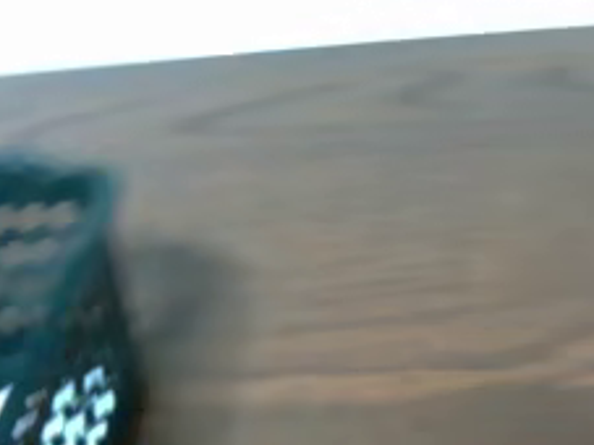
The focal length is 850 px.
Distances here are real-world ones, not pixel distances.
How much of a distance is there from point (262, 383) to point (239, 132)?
8.59 inches

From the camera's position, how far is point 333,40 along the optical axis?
0.619 m

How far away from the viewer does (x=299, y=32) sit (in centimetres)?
61.7

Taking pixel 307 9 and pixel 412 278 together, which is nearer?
pixel 412 278

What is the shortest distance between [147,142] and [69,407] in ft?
0.896

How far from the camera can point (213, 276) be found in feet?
1.383

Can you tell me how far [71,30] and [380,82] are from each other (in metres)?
0.219

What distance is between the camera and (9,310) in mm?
379

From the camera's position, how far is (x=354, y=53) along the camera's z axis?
0.607 m

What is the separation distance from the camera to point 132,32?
62.9 centimetres

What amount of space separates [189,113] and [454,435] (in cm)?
32.0

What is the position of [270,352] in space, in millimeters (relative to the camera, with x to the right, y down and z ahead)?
(-10, 55, 369)

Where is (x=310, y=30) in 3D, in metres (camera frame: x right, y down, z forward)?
(0.012, -0.134, 0.615)

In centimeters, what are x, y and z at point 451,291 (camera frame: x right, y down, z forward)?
(7.0, 3.1, 37.9)

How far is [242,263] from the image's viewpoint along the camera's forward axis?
42.6 cm

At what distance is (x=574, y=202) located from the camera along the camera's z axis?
1.371ft

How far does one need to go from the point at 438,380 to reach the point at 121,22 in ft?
1.283

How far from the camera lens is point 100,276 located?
0.319 meters
